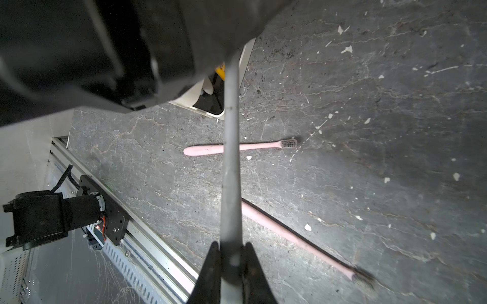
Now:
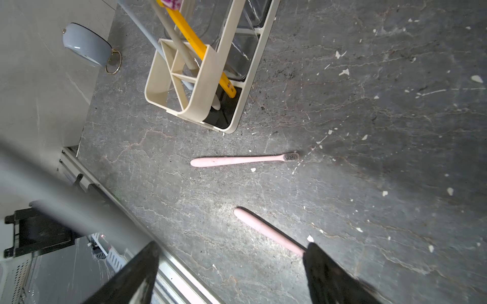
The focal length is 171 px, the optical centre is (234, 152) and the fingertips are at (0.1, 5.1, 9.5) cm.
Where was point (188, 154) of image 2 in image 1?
[181, 143]
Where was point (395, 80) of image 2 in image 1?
[402, 57]
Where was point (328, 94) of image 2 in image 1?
[329, 74]
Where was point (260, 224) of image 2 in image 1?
[256, 214]
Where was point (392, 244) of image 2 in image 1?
[393, 232]
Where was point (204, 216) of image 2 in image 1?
[199, 206]
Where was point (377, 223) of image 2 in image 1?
[378, 211]
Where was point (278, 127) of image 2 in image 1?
[275, 112]
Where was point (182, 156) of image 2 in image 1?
[175, 145]
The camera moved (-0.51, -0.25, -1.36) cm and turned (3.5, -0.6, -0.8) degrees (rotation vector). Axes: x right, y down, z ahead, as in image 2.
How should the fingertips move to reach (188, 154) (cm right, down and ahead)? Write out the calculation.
In image 1: (181, 143)
Lens distortion: small
Without the rotation = (181, 143) rotated by (-3.5, 0.6, 0.8) degrees = (183, 153)
Parallax in x = 183 - 188 = -5 px, too small to triangulate
Depth ≈ 31.8 cm
Right of the camera = (x - centre x) · depth / focal length = (188 - 234) · 31.8 / 171 = -8.6 cm
Down from the camera = (y - centre y) · depth / focal length = (154 - 152) · 31.8 / 171 = 0.4 cm
From the fingertips = (right, down, depth) - fingertips = (-8.6, 0.4, 31.8) - (0.1, 5.1, 9.5) = (-8.7, -4.7, 22.3) cm
Between the fingers? no
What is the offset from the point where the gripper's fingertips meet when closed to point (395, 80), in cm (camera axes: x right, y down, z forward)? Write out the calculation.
In image 1: (402, 57)
Lens distortion: small
Without the rotation = (402, 57) rotated by (-3.5, 0.6, 0.8) degrees = (401, 72)
Parallax in y = 72 - 80 = -8 px, too small to triangulate
Depth ≈ 19.4 cm
Right of the camera ≈ 18.3 cm
Down from the camera ≈ -7.6 cm
From the fingertips = (right, down, depth) - fingertips = (18.3, -7.6, 19.4) - (0.1, 5.1, 9.5) = (18.2, -12.7, 9.9) cm
Between the fingers? no
